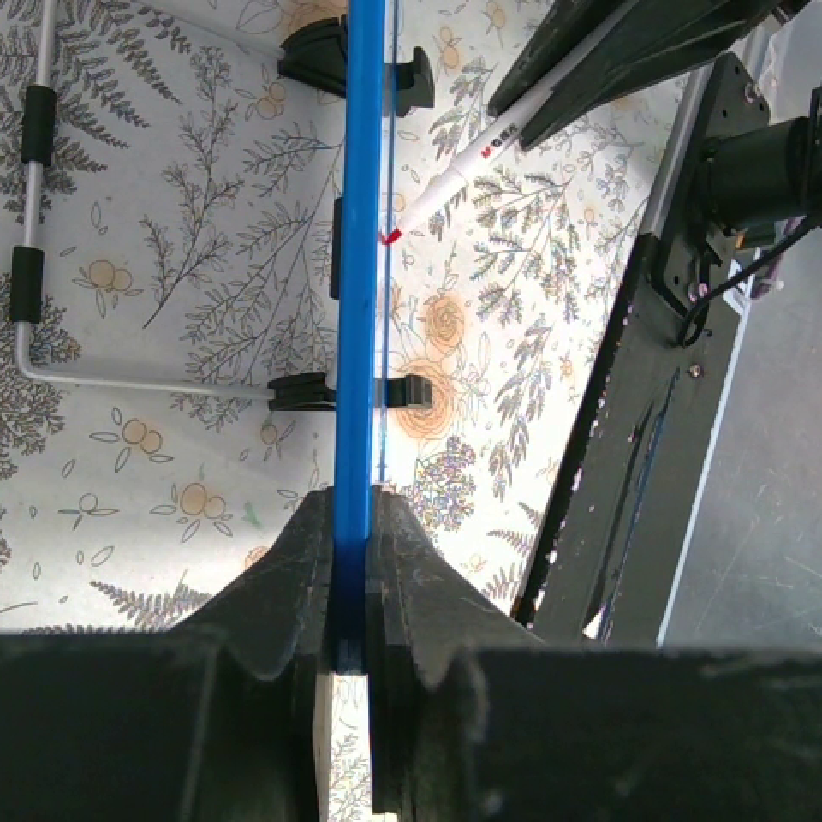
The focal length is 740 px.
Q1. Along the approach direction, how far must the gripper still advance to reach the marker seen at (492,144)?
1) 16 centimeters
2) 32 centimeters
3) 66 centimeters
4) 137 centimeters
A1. 1

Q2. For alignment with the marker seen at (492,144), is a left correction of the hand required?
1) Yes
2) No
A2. 2

